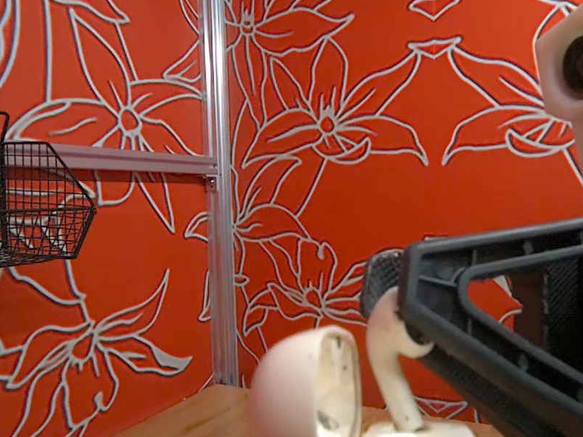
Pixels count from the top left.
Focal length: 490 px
Can you tell how far point (68, 434) is from the camera? I need it in centimeters. Tell me briefly. -> Measured from the camera, point (68, 434) is 79.4 centimetres away.
Can you tell how far point (150, 196) is from the camera? I need it in centimeters. Tell me briefly. -> Measured from the camera, point (150, 196) is 91.8 centimetres away.
Can you tell how far point (176, 182) is from the camera? I need it in centimeters. Tell me briefly. -> Measured from the camera, point (176, 182) is 96.0 centimetres away.
Can you tell how far point (122, 386) is from the camera? I need it in centimeters. Tell me briefly. -> Measured from the camera, point (122, 386) is 86.7 centimetres away.
Can you tell how far point (272, 113) is from the camera? I need it in centimeters. Tell me briefly. -> Measured from the camera, point (272, 113) is 96.9 centimetres away.
